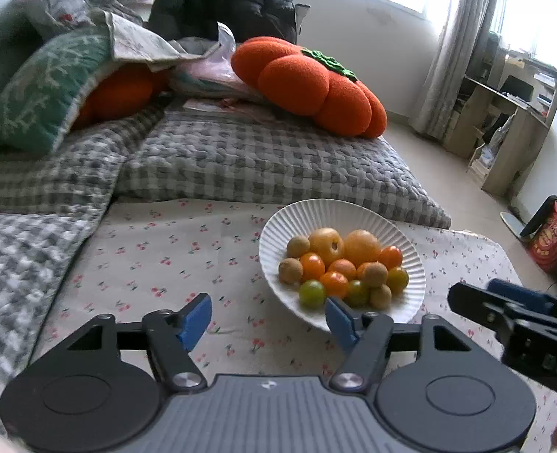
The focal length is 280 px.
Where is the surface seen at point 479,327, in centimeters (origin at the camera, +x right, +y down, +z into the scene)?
(31.1, 15.0, 31.4)

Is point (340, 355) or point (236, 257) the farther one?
point (236, 257)

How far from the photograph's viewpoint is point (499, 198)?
5.203 ft

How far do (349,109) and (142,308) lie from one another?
1.529 ft

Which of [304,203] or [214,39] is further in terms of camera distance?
[214,39]

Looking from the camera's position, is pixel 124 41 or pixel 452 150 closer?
pixel 124 41

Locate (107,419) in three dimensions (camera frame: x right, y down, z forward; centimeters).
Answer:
(-3.6, 4.1, 3.9)

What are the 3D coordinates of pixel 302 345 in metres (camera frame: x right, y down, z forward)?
(0.026, 0.127, 0.273)

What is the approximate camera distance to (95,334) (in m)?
0.07

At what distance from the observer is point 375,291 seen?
28.3 cm

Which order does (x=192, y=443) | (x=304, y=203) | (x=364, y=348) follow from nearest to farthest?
1. (x=192, y=443)
2. (x=364, y=348)
3. (x=304, y=203)

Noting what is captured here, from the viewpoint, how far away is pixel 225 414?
0.154ft

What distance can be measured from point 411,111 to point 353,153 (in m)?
2.21

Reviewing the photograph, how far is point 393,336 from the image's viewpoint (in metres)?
0.09

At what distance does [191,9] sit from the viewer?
2.670ft

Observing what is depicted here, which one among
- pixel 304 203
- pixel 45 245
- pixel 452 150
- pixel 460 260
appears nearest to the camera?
pixel 45 245

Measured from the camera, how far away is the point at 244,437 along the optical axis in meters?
0.04

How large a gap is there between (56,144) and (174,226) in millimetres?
258

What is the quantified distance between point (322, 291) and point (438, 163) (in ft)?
6.42

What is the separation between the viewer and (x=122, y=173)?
1.245ft

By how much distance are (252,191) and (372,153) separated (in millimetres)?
254

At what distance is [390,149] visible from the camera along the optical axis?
0.56 metres

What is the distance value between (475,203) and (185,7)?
189.1cm
